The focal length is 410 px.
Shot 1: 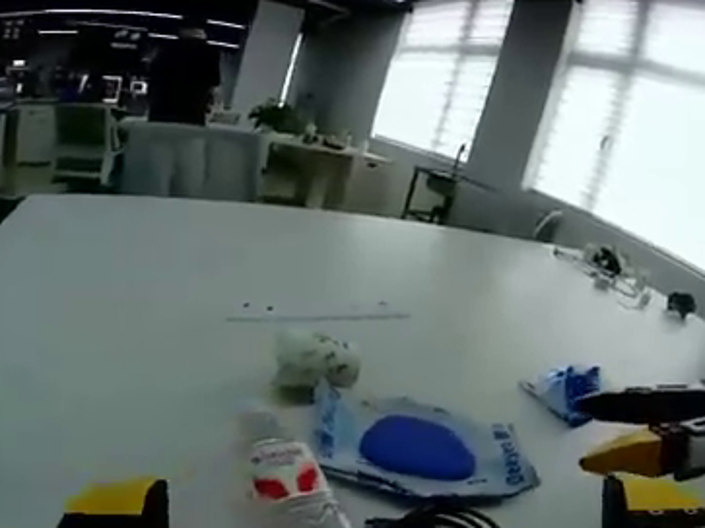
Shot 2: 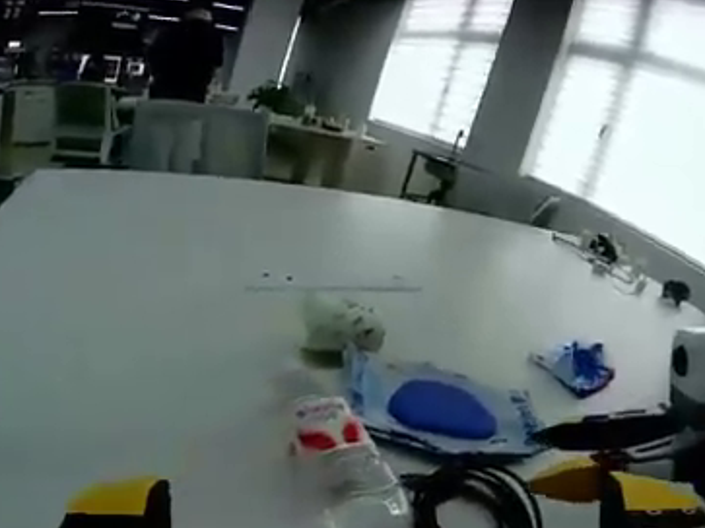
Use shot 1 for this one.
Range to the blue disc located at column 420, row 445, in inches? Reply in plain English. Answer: Roughly 13.8 inches from the viewpoint.
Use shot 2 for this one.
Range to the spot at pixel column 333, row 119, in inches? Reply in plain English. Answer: Somewhere near 144.5 inches.
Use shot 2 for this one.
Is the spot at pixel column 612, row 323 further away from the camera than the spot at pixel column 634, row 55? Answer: no
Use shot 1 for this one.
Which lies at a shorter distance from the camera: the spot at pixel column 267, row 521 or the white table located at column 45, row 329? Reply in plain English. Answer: Should be the spot at pixel column 267, row 521.
